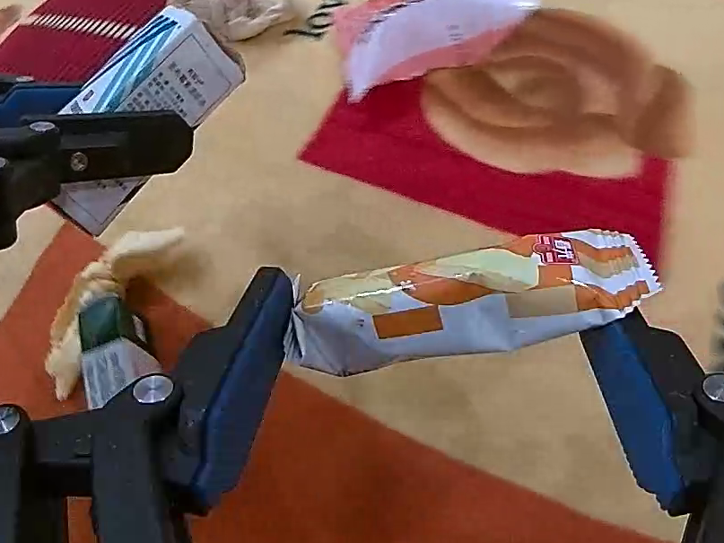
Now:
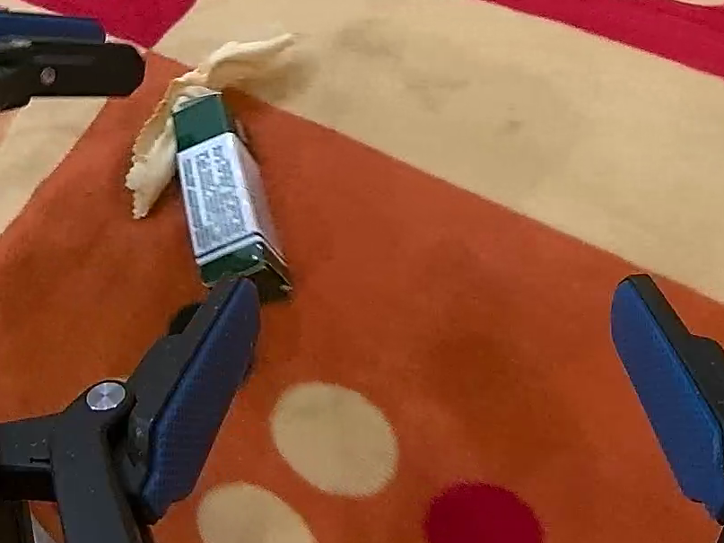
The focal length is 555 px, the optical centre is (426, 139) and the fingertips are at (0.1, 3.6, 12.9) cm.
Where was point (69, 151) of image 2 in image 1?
[2, 319]
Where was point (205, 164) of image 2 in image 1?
[103, 370]
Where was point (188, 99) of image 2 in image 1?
[92, 295]
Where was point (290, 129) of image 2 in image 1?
[184, 324]
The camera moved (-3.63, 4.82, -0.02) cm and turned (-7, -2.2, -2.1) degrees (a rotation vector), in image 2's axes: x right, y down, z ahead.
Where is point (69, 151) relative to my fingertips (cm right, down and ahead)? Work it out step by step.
Same point in image 1: (2, 319)
Lens distortion: too large to triangulate
Depth by eye ≈ 21.5 cm
Right of the camera ≈ -16.3 cm
Down from the camera ≈ 0.5 cm
From the fingertips = (right, down, depth) - fingertips = (-16.3, 0.5, 21.5) - (0.1, 3.6, 12.9) = (-16.4, -3.1, 8.6) cm
Would closing now pinch that exact spot? no
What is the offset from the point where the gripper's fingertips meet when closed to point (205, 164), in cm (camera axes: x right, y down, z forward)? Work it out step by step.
Same point in image 1: (103, 370)
Lens distortion: too large to triangulate
Depth by eye ≈ 16.9 cm
Right of the camera ≈ -7.1 cm
Down from the camera ≈ 0.8 cm
From the fingertips = (right, down, depth) - fingertips = (-7.1, 0.8, 16.9) - (0.1, 3.6, 12.9) = (-7.2, -2.8, 4.0) cm
Would closing now pinch that exact spot? no
